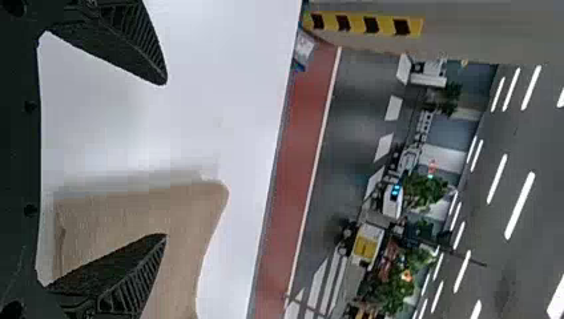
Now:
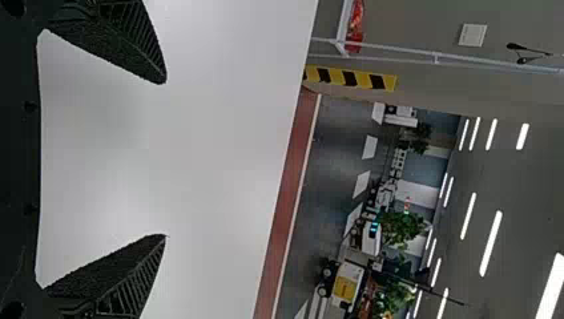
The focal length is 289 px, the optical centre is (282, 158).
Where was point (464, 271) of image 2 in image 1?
[489, 234]
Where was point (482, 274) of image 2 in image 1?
[507, 237]
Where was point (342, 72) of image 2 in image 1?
[363, 18]
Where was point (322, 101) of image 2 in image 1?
[342, 57]
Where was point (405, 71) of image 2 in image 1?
[432, 12]
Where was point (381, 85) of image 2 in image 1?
[405, 30]
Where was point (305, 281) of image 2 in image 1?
[324, 240]
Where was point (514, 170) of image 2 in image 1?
[552, 129]
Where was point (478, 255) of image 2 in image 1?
[504, 218]
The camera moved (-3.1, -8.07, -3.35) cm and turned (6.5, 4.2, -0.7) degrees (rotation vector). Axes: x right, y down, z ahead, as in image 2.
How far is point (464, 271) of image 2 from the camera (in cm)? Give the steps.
Same point in image 1: (489, 234)
Lens distortion: small
Without the rotation = (489, 234) rotated by (-6.5, -4.2, 0.7) degrees = (464, 268)
Shift in y = 268 - 271 = -3 px, too small to triangulate
Estimated depth ≈ 653.2 cm
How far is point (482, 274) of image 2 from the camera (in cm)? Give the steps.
Same point in image 1: (507, 237)
Lens distortion: small
Without the rotation = (507, 237) rotated by (-6.5, -4.2, 0.7) degrees = (481, 271)
Shift in y = 271 - 274 = -3 px, too small to triangulate
Estimated depth ≈ 531.5 cm
